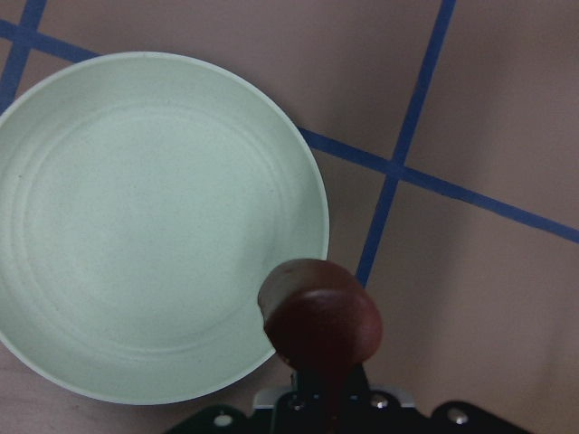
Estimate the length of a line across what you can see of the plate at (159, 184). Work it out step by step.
Physical span ≈ 19.9 cm
Edge pixels: (164, 53), (164, 402)
Apparent span = 402 - 53 = 349 px
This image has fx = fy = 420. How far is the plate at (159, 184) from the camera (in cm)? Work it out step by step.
Depth = focal length × physical span / apparent span = 420 × 19.9 / 349 = 23.9 cm
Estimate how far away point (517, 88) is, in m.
0.30
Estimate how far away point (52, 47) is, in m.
0.24
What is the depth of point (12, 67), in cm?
23.8
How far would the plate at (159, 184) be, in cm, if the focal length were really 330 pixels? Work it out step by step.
Depth = focal length × physical span / apparent span = 330 × 19.9 / 349 = 18.8 cm
